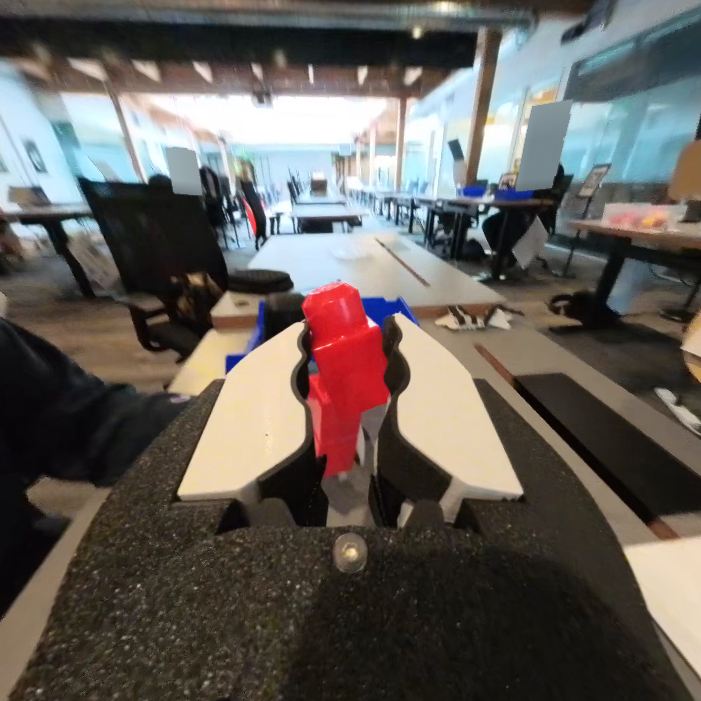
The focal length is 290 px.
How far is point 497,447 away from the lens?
0.070 metres

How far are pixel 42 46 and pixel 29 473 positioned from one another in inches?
239.85

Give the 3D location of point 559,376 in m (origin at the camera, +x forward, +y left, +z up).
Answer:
(0.515, -0.367, -0.046)

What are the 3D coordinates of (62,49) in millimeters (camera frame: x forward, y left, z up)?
(3632, 3555, 3722)

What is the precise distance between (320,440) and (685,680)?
30.0 cm

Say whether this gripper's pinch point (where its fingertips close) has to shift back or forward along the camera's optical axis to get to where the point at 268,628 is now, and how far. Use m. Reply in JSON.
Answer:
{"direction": "back", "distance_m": 0.101}

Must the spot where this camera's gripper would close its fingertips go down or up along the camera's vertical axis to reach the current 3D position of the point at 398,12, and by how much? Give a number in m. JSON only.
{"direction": "up", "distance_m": 3.975}

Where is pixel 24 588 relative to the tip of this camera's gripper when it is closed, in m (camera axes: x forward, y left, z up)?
(0.129, 0.300, -0.230)

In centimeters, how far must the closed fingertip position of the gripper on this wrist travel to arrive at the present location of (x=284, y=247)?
141.6

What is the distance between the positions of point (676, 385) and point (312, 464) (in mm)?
2306

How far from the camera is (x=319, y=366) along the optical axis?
0.130m

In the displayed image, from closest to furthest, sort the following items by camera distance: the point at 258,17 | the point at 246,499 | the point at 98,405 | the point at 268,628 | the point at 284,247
the point at 268,628 < the point at 246,499 < the point at 98,405 < the point at 284,247 < the point at 258,17

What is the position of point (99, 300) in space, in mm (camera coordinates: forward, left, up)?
(2868, 2452, 490)

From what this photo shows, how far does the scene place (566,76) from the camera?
14.184 ft

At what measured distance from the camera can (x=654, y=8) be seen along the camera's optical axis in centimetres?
321.4

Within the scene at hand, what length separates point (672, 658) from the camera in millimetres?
212

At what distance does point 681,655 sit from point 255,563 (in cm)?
35.5

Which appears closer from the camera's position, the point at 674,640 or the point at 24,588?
the point at 674,640

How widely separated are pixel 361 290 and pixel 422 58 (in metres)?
5.159

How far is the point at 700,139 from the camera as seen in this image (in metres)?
1.282

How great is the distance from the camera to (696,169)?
51.43 inches

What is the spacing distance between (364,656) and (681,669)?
0.340m

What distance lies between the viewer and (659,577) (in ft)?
0.827

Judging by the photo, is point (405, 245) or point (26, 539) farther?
point (405, 245)

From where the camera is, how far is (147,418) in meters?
0.361

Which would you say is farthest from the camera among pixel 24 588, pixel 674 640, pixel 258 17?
pixel 258 17

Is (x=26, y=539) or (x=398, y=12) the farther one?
(x=398, y=12)
